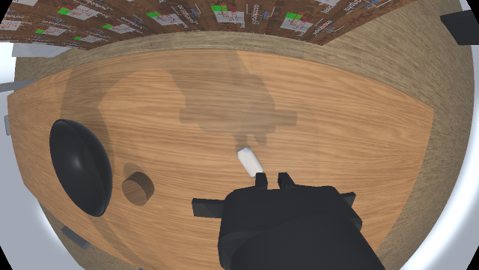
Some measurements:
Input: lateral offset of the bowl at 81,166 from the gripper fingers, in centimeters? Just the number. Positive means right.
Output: -32.1
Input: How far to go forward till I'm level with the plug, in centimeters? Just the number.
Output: 3.3
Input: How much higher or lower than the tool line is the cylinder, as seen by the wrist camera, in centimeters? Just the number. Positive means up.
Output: -3.7
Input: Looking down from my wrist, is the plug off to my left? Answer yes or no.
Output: yes
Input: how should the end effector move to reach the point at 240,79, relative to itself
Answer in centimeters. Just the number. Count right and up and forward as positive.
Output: (-3.0, +9.1, +4.5)
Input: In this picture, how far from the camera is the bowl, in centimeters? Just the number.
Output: 19.7
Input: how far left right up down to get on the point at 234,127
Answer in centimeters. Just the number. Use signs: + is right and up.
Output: (-3.6, +3.9)
